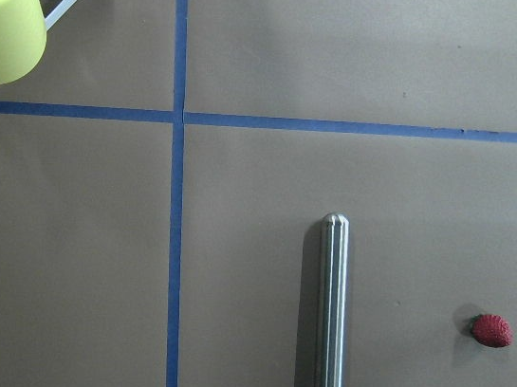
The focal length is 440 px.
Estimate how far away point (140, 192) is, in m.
0.371
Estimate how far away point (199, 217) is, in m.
0.378
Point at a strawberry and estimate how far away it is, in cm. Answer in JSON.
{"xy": [491, 330], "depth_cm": 39.2}
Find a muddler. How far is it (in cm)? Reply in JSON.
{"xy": [331, 328], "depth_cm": 37.9}
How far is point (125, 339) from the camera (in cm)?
37.1
